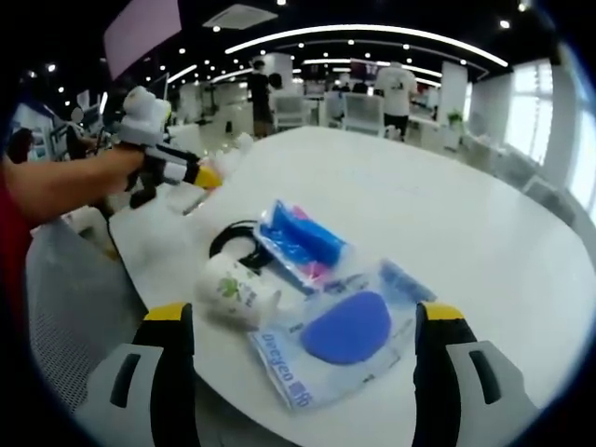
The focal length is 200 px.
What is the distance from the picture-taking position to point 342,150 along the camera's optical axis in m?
0.745

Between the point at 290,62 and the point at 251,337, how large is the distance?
6.286 metres

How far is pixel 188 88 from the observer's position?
151.89 inches

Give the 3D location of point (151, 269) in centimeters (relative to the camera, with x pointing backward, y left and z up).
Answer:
(-26.3, 26.2, -8.6)

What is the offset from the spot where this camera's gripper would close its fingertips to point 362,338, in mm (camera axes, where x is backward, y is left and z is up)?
(-52, -54, -73)

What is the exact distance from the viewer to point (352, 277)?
0.847 feet

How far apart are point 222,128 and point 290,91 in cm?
305.6

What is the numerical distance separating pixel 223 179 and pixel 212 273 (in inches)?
6.18

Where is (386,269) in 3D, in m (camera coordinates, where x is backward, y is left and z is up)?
(-0.251, -0.118, -0.069)

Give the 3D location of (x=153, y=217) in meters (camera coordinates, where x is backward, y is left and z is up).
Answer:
(-0.388, 0.367, 0.006)

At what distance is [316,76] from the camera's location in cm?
279.2

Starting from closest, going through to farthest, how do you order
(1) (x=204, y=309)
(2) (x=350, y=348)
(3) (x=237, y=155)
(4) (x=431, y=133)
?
(2) (x=350, y=348)
(1) (x=204, y=309)
(3) (x=237, y=155)
(4) (x=431, y=133)

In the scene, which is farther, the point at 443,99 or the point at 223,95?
the point at 223,95

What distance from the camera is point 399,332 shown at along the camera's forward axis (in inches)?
6.96

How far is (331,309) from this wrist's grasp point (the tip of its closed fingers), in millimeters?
105

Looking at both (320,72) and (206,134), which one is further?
(206,134)

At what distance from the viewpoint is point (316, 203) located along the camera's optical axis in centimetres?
42.3

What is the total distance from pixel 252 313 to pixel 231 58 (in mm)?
6348

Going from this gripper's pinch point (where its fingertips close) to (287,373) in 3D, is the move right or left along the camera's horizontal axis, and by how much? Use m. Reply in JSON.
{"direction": "left", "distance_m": 0.026}

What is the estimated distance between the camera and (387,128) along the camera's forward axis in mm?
1815

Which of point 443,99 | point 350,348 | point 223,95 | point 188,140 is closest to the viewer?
point 350,348

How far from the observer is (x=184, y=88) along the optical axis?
379.3 centimetres

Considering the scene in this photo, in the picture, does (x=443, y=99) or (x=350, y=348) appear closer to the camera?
(x=350, y=348)

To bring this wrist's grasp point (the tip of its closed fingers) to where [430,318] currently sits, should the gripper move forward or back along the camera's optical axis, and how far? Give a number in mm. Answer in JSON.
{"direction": "back", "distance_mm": 55}

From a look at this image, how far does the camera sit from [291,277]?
270 mm

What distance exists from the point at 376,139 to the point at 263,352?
3.523 feet

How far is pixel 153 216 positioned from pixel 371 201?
530mm
